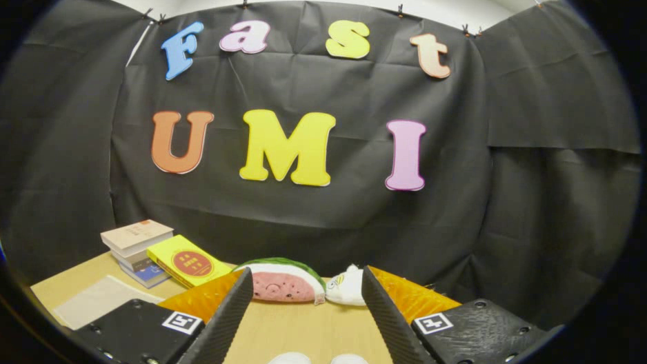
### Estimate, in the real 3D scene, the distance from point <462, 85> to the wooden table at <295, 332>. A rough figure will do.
1.24 m.

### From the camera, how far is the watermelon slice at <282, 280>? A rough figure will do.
0.55 m.

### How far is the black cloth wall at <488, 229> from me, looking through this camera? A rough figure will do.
0.78 m.

